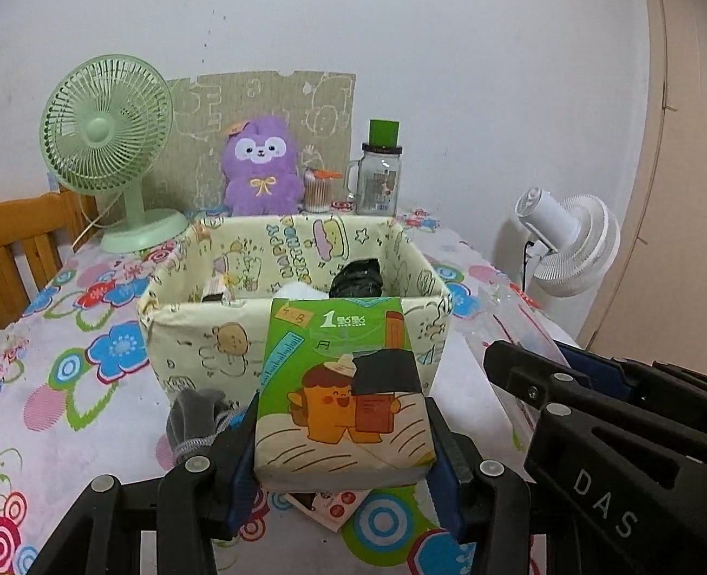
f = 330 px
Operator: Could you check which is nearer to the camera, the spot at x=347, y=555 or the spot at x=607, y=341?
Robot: the spot at x=347, y=555
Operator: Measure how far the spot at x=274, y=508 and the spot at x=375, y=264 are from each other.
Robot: 209 millimetres
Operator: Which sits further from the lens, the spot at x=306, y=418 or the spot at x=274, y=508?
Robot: the spot at x=274, y=508
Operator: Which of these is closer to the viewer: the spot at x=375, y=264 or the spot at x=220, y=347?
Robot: the spot at x=220, y=347
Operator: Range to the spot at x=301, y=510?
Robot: 168 millimetres
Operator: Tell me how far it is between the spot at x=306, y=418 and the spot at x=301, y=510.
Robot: 126 millimetres
